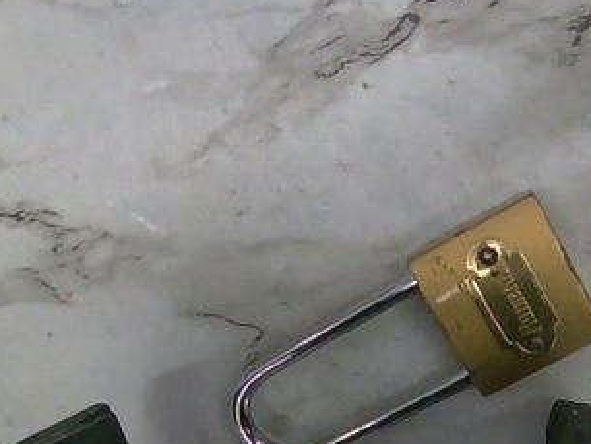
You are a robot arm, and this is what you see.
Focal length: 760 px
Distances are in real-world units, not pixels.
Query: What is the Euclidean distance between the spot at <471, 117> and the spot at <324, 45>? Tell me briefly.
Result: Close to 0.030 meters.
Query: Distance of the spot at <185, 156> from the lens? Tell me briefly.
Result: Approximately 0.153 meters.
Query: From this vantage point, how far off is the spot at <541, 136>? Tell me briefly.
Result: Maybe 0.139 meters.
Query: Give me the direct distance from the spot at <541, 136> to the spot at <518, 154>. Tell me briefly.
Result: Somewhere around 0.005 meters.
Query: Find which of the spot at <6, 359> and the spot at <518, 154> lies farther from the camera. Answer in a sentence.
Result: The spot at <6, 359>, it's more distant.
